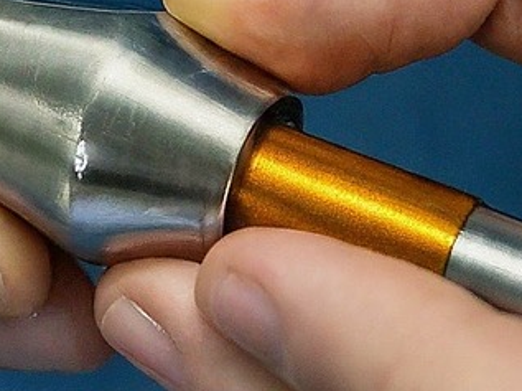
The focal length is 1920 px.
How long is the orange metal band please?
0.9 inches
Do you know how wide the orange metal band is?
0.3 inches
